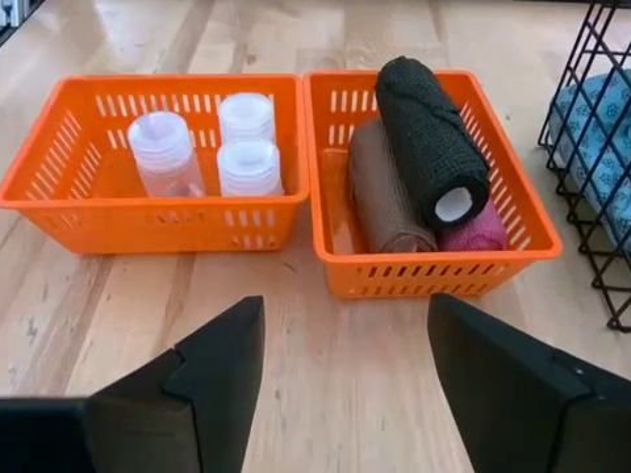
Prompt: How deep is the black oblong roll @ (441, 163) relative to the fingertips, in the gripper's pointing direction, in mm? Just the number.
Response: 96

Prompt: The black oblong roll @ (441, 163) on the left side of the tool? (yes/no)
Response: No.

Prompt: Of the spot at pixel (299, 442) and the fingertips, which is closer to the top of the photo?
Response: The fingertips.

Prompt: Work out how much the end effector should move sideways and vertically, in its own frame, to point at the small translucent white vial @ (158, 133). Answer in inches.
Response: left: 3.5 and up: 1.2

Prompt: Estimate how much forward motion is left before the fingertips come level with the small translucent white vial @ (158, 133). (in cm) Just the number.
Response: 13.5

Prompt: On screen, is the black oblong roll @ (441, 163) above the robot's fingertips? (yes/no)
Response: Yes.

